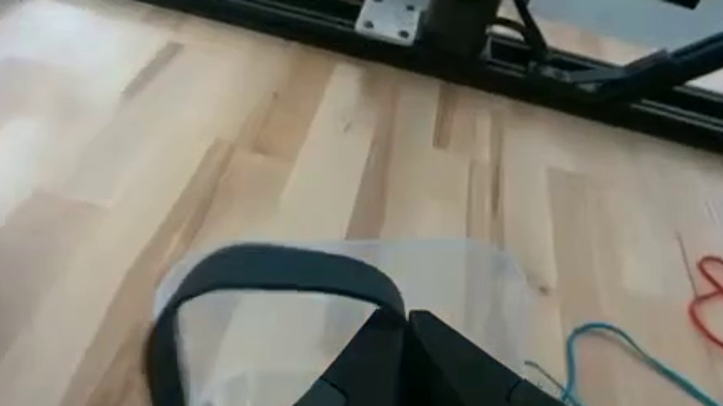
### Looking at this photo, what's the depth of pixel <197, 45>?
Maybe 16.9 in.

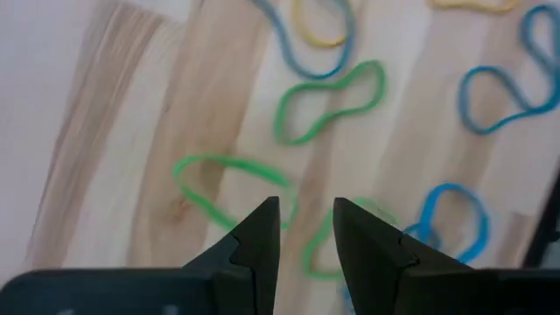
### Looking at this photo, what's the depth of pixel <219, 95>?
Maybe 6.1 in.

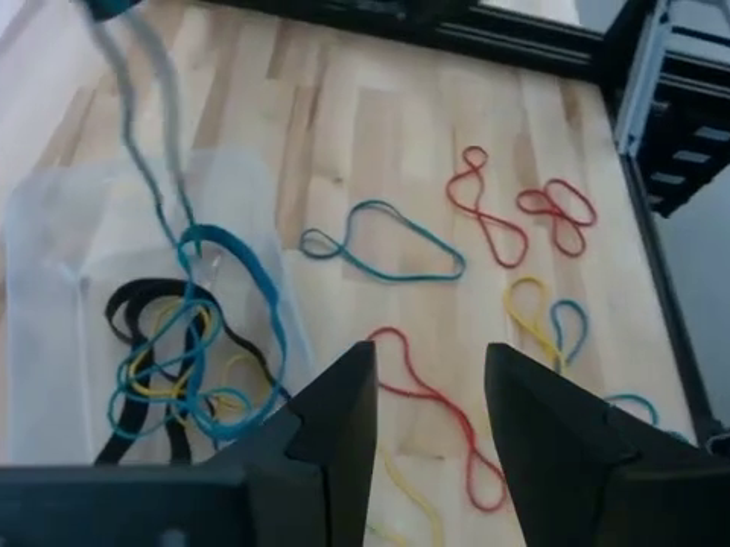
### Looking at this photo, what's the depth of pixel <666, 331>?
Maybe 15.5 in.

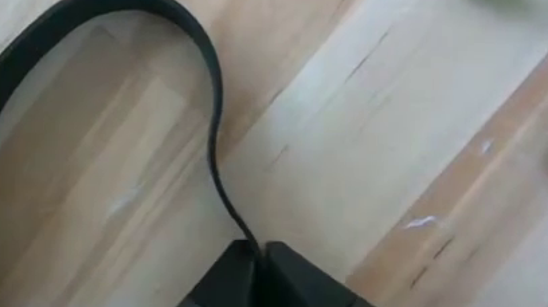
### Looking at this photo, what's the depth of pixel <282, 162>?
Maybe 4.1 in.

